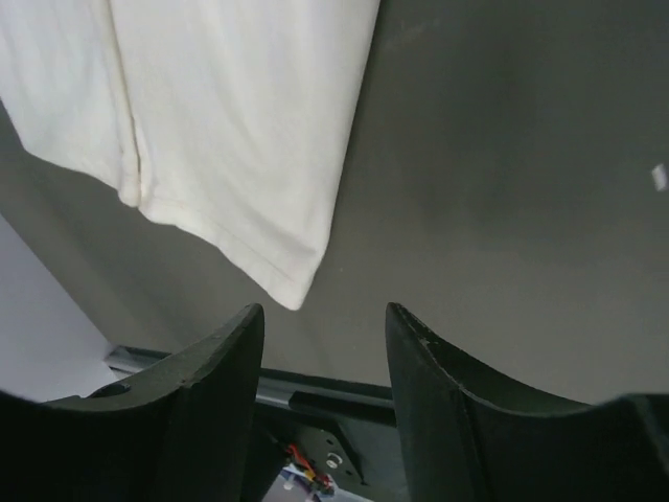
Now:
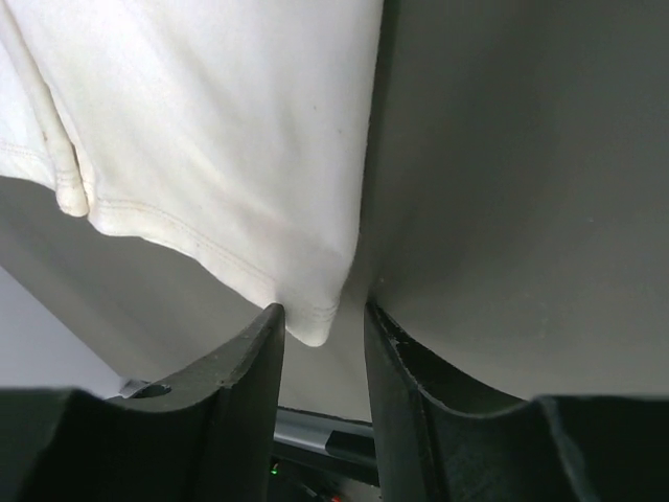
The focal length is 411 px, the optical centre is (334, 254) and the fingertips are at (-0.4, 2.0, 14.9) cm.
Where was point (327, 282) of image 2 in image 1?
[306, 268]
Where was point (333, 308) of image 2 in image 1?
[308, 284]
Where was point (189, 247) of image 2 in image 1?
[212, 236]
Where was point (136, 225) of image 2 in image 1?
[176, 217]
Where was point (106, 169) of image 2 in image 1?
[163, 178]
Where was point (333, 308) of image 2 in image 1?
[308, 284]
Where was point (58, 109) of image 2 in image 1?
[136, 133]
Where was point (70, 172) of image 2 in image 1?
[133, 175]
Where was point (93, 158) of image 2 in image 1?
[156, 169]
